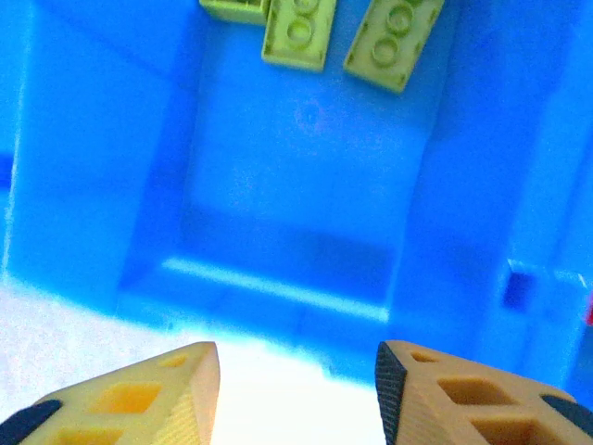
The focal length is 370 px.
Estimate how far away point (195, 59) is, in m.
0.191
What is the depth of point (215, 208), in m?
0.209
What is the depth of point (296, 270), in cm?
20.8
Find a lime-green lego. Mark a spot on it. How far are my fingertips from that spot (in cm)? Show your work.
Where the fingertips would meet: pixel (298, 361), depth ~ 9.3 cm
Lime-green lego: pixel (396, 27), depth ~ 17.7 cm
Forward = object depth - fingertip depth = 17.7 - 9.3 = 8.4 cm
Right of the fingertips ~ 4.9 cm
Down from the fingertips ~ -13.1 cm
Distance = sqrt(forward**2 + right**2 + down**2) = sqrt(8.4**2 + 4.9**2 + (-13.1)**2) = 16.3 cm
